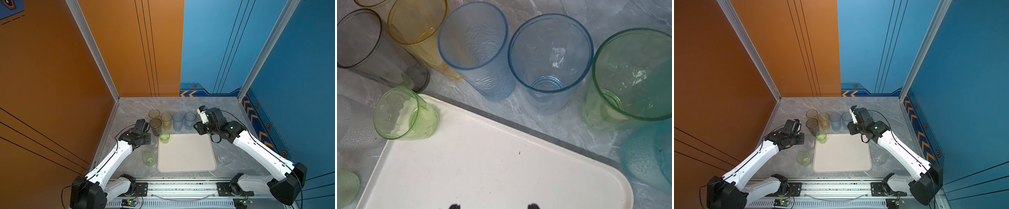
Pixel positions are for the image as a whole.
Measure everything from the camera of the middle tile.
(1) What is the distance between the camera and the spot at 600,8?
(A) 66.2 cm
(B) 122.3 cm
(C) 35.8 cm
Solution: (C) 35.8 cm
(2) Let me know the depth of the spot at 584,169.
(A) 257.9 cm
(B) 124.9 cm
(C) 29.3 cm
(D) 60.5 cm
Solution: (C) 29.3 cm
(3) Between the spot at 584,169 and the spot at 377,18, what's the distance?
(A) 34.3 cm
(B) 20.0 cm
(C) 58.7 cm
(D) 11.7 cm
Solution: (A) 34.3 cm
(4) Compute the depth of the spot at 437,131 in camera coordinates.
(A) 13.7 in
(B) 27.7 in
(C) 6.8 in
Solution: (A) 13.7 in
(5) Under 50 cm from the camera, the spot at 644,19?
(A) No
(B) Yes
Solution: (B) Yes
